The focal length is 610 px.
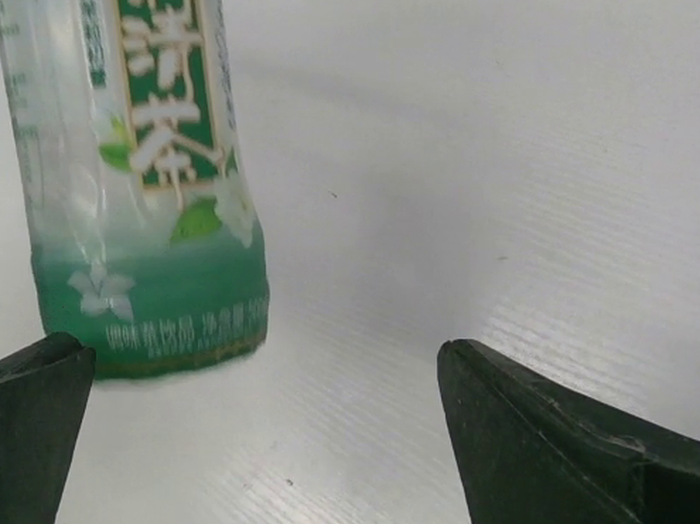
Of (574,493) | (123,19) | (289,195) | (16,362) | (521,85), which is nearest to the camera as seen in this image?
(574,493)

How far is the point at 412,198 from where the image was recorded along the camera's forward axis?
14.14 inches

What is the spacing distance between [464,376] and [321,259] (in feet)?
0.778

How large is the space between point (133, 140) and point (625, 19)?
1.018 feet

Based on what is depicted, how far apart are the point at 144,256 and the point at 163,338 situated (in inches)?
0.80

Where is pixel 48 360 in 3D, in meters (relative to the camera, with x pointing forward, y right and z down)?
(0.116, -0.061, 0.020)

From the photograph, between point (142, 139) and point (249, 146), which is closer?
point (142, 139)

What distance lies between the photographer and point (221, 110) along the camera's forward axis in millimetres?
151

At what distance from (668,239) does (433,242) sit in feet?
0.364

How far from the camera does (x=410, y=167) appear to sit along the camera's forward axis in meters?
0.366

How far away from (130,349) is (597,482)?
0.103m

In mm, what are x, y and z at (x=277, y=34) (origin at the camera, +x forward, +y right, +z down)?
(437, -52, -164)

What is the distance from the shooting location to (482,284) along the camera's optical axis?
0.329m

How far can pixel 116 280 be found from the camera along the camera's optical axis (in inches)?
5.42

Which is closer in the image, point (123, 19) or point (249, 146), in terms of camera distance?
point (123, 19)

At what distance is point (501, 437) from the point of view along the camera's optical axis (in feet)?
0.372

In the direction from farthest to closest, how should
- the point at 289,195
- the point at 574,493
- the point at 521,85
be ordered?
1. the point at 289,195
2. the point at 521,85
3. the point at 574,493

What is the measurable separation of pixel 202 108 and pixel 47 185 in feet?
0.139

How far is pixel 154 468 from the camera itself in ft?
1.170

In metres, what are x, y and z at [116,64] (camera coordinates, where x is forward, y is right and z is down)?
(0.136, -0.054, -0.046)

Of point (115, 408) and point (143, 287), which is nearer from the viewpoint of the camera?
point (143, 287)

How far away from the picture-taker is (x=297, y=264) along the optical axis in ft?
1.215

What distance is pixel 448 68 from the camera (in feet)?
1.245
